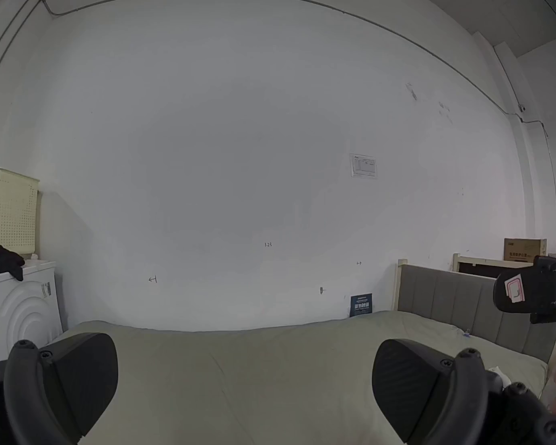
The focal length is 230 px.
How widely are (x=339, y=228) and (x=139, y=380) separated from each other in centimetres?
130.2

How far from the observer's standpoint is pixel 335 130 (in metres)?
1.44

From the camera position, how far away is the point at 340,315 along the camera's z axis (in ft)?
4.53

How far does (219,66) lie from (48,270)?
5.295ft

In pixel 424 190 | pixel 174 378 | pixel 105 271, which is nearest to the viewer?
pixel 174 378

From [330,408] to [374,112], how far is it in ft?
5.99

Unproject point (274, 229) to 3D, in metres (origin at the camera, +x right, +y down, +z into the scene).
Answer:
(-0.019, 0.040, 1.290)

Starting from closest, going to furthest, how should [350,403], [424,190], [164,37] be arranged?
1. [350,403]
2. [164,37]
3. [424,190]

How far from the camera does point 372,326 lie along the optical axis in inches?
45.25

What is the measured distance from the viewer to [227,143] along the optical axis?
1.24m

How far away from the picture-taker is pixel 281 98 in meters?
1.35

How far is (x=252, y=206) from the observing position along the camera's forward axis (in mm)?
1263

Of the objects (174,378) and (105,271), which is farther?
(105,271)

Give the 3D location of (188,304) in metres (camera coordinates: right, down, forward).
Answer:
(-0.482, 0.452, 1.127)

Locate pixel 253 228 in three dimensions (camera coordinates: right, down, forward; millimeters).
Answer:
(-134, 34, 1258)

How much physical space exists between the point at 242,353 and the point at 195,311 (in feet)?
1.34

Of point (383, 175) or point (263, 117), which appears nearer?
point (263, 117)

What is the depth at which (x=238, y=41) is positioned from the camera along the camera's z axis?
1.30 meters

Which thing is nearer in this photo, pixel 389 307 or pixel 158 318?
pixel 158 318

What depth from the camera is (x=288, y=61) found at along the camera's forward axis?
1.39m

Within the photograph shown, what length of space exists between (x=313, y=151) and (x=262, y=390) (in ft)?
4.22

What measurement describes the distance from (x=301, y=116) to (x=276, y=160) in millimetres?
372

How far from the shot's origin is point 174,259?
1128mm
